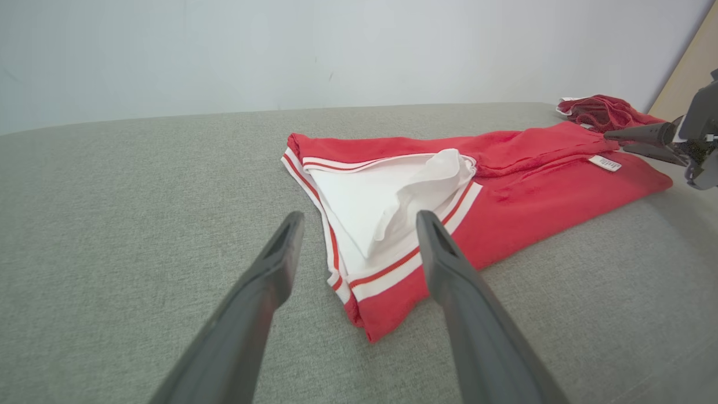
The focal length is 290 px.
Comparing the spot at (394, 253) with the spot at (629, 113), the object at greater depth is the spot at (629, 113).
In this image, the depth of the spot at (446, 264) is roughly 7.7 centimeters.
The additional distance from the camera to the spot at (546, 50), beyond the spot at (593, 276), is 48.9 centimeters.
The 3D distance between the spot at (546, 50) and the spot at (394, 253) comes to 79.3 centimeters.
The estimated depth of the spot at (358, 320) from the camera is 15.9 centimeters.
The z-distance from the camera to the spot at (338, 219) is 20.3 centimeters.
